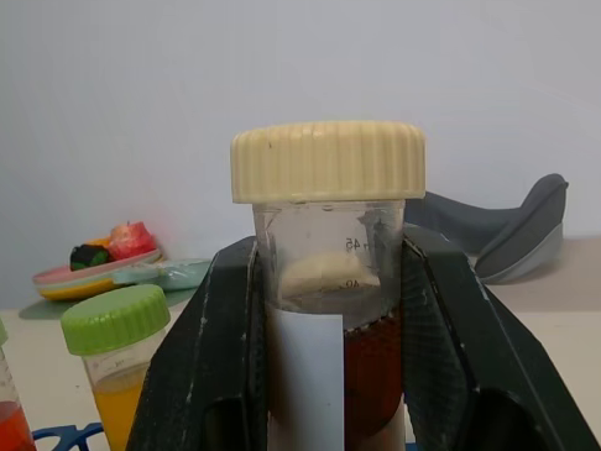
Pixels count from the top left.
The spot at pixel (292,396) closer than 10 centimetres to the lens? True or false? True.
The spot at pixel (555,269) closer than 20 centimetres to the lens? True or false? False.
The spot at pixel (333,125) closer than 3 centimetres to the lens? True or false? False.
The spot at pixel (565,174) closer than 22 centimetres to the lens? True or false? False.
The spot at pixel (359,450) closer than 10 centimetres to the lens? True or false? True.
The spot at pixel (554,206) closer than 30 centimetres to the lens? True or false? False.
